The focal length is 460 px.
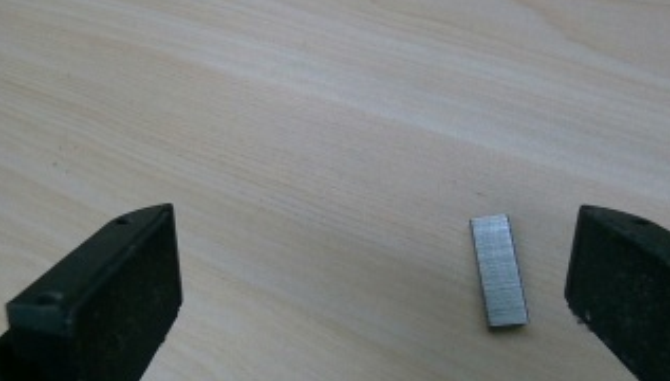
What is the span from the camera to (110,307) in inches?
2.72

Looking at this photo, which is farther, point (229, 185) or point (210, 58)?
point (210, 58)

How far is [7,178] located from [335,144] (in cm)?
16.5

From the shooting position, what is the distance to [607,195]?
16.1 cm

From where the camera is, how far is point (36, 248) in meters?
0.208

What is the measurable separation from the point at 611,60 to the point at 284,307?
156 millimetres

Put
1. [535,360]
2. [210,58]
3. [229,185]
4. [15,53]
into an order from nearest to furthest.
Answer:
1. [535,360]
2. [229,185]
3. [210,58]
4. [15,53]

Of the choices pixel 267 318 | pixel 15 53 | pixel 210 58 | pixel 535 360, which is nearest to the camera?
pixel 535 360

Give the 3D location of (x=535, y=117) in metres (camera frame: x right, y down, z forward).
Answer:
(0.076, -0.028, 0.175)

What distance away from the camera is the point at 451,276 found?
164 mm

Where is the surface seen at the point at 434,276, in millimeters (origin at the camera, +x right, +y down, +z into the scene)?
(36, 31, 165)

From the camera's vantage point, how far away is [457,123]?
18.1cm

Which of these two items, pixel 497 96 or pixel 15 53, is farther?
pixel 15 53

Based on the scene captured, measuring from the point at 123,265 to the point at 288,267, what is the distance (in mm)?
108

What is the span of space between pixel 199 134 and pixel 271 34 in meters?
0.057

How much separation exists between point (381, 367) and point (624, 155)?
114 millimetres

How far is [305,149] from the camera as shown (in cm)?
19.2

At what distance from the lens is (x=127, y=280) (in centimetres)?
7.3

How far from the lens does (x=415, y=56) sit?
0.636ft

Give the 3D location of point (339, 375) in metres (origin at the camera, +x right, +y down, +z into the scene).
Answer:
(0.001, 0.066, 0.162)

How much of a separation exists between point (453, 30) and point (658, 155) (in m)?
0.090

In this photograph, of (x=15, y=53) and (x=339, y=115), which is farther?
(x=15, y=53)

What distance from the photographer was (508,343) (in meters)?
0.153
